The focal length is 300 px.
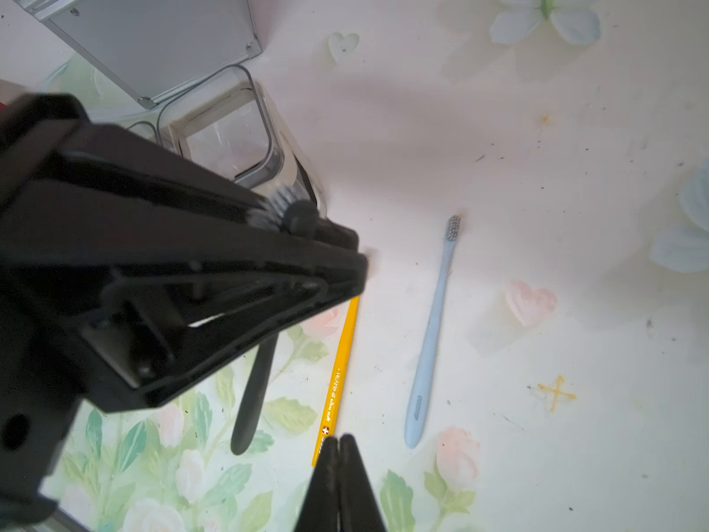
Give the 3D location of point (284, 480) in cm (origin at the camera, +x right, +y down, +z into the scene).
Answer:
(-6.5, 18.2, 26.1)

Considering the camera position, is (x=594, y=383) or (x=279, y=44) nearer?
(x=594, y=383)

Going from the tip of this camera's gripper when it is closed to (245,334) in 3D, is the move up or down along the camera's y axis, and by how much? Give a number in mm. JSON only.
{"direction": "up", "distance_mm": 33}

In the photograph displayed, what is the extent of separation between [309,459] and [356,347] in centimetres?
10.3

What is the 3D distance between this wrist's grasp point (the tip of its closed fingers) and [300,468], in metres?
0.209

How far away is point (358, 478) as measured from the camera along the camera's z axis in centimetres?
7.3

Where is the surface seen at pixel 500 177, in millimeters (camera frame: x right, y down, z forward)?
(127, -72, 273)

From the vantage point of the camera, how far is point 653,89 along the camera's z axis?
26.5cm

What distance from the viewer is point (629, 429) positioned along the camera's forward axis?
22.8 centimetres

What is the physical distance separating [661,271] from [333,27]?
0.364 meters

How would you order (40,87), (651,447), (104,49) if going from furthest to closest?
1. (40,87)
2. (104,49)
3. (651,447)

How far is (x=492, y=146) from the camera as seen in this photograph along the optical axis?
27.9 cm

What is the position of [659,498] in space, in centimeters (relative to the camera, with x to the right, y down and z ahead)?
(21.6, 15.4, 21.8)

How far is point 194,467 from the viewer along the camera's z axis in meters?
0.277

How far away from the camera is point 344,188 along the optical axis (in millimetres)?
297

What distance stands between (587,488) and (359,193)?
0.284 m

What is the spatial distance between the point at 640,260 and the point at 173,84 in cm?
47.9

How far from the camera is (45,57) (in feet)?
1.333

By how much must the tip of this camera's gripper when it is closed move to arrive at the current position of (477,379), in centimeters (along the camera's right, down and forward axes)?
(10.6, 3.4, 15.7)

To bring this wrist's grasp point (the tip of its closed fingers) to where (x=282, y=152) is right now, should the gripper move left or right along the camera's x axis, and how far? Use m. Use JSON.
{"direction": "left", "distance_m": 0.044}

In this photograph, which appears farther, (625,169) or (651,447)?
(625,169)

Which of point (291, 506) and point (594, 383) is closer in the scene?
point (594, 383)

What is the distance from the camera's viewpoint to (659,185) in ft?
0.827

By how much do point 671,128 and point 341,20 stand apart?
1.020ft

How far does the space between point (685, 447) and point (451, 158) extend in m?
0.265

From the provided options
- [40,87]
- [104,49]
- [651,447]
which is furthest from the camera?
[40,87]

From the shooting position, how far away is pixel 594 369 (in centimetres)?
23.8
